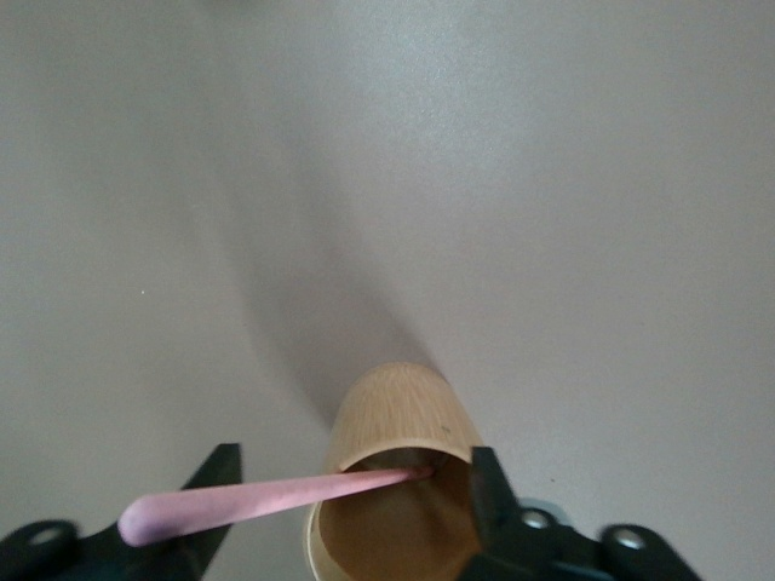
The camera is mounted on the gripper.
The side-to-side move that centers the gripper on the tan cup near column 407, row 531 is 20 mm right.
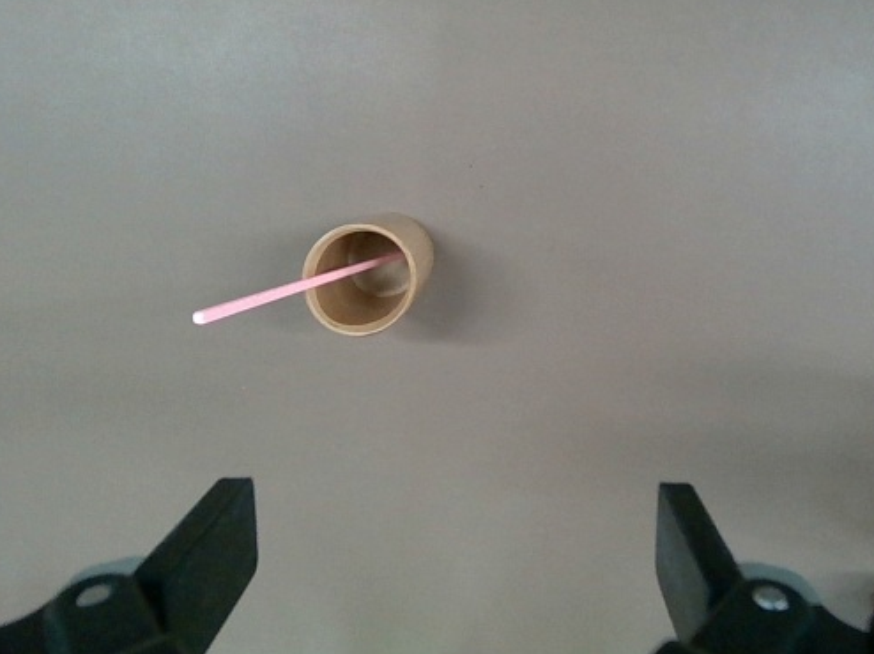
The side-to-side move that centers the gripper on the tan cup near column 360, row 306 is 107 mm left.
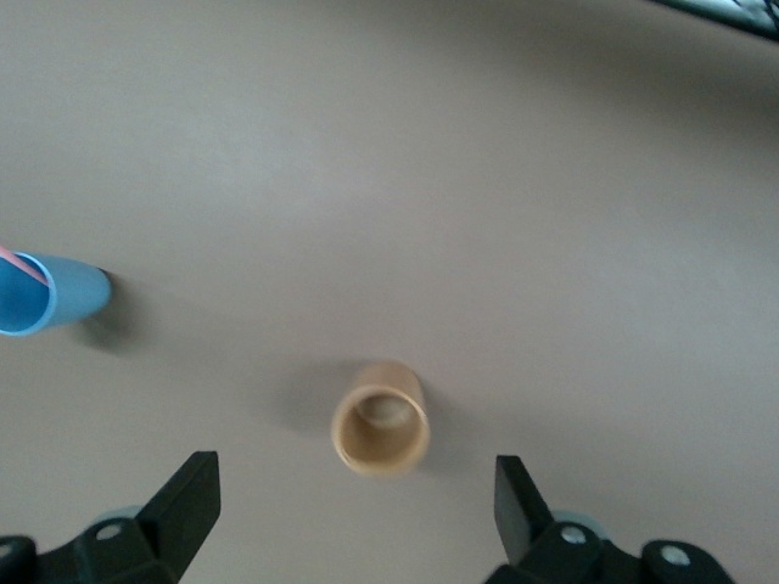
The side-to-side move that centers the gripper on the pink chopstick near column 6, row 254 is 337 mm left.
